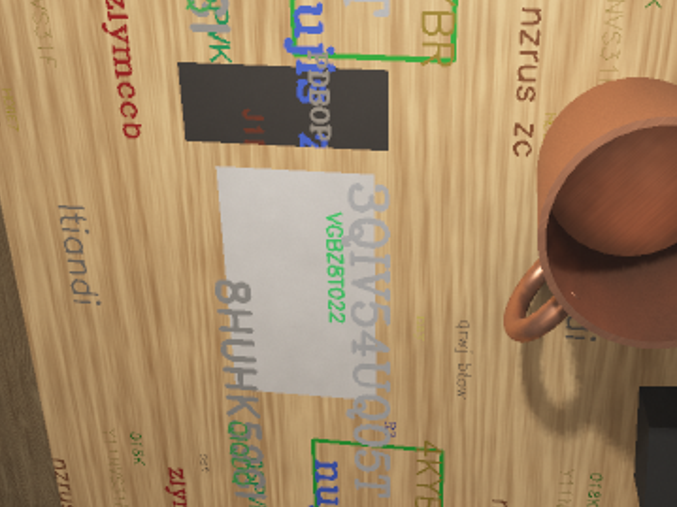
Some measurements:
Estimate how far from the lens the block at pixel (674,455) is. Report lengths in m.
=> Around 0.349m.
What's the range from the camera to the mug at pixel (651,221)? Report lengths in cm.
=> Around 34.6cm.
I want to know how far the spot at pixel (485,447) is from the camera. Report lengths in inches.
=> Around 16.4in.
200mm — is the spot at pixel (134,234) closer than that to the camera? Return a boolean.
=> False
